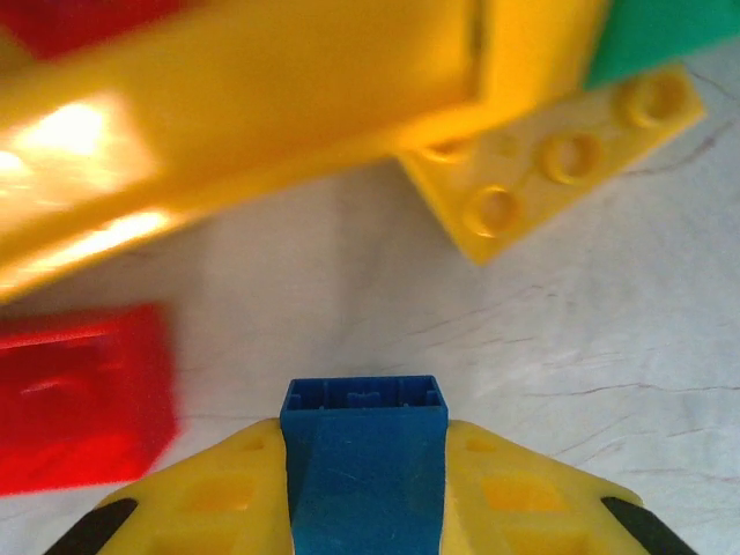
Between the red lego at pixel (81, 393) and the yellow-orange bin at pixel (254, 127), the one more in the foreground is the yellow-orange bin.
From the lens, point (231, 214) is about 0.101 m away.
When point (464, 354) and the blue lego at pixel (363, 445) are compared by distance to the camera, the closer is the blue lego at pixel (363, 445).
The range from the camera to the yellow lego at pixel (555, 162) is 0.077 m.
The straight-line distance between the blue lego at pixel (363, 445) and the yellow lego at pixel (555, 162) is 0.061 m.
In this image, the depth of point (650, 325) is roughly 0.106 m.
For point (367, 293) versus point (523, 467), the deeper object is point (367, 293).
